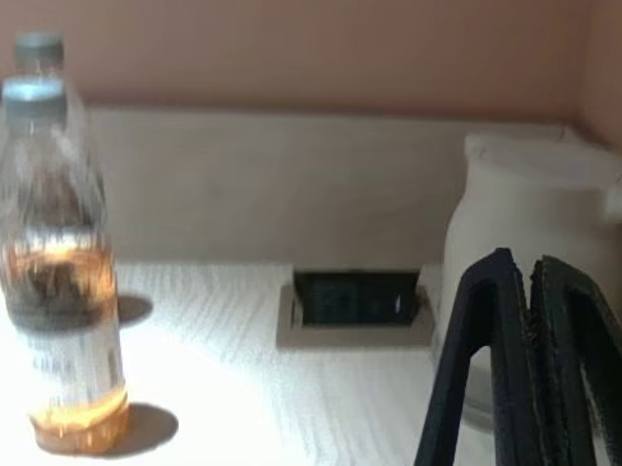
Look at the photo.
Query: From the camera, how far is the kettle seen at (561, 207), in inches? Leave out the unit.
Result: 19.9
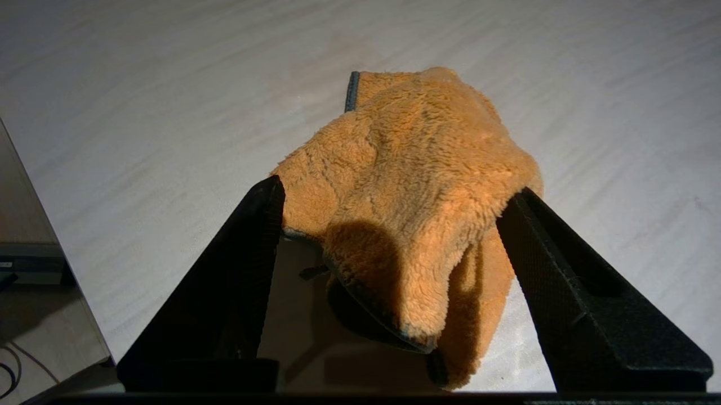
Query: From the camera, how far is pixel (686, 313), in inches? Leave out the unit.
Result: 8.2
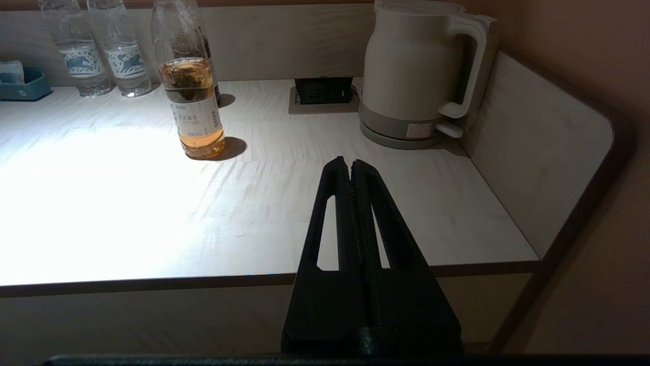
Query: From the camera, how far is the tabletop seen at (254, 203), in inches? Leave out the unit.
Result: 16.0
